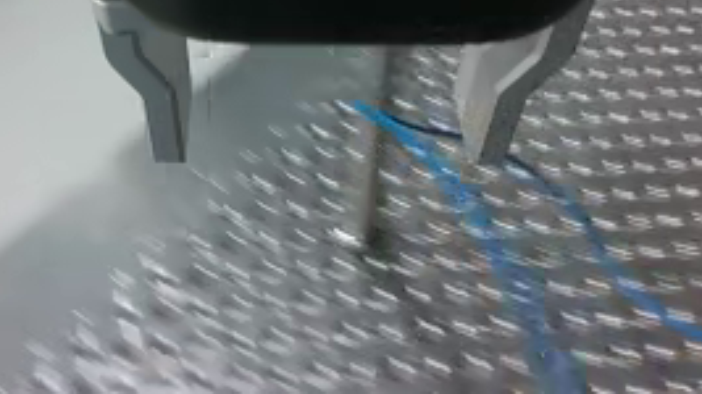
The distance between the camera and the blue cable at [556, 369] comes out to 30 centimeters.
